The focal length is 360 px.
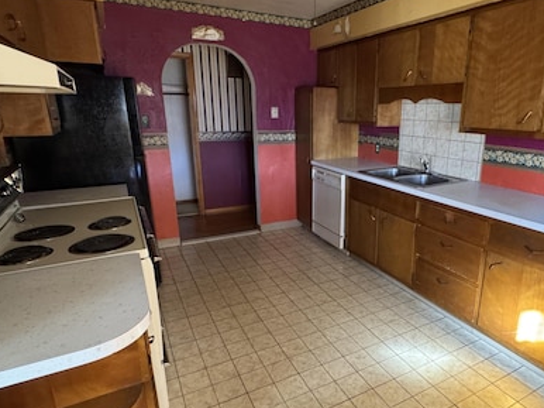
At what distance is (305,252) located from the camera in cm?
376

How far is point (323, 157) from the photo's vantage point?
3977 millimetres

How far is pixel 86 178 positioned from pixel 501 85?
9.82ft

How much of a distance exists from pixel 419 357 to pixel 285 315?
981 mm

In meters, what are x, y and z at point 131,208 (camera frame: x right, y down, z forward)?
(-0.81, 0.03, 2.37)

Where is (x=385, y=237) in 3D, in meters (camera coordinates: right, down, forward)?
(0.98, 0.28, 2.90)

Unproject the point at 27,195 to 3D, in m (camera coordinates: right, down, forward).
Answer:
(-1.61, -0.05, 2.78)

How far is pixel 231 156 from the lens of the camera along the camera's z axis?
5.26 m

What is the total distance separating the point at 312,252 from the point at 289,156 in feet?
4.28

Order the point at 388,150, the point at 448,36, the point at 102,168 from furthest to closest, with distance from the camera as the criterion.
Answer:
the point at 388,150, the point at 102,168, the point at 448,36

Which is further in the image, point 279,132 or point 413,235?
point 279,132

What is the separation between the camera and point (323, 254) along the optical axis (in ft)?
12.0

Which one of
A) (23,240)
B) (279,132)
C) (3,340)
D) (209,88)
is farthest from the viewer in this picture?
(209,88)

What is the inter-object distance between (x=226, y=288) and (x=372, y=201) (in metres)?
1.44

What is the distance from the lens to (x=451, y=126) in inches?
109

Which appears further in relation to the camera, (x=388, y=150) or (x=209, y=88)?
(x=209, y=88)

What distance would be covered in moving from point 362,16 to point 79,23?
86.7 inches

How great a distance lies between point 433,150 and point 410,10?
1118mm

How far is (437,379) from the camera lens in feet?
6.12

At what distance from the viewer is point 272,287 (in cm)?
305

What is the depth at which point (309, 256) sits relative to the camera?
11.9 ft

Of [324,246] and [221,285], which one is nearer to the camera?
[221,285]

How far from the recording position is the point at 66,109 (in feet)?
9.41
